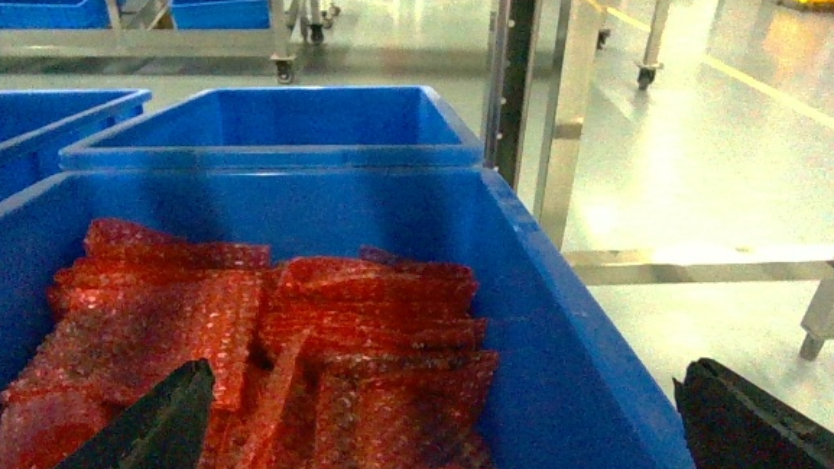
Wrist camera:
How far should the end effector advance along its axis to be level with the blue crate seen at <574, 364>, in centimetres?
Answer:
Around 10 cm
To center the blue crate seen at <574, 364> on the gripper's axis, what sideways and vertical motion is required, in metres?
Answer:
Right: 0.06 m; down: 0.09 m
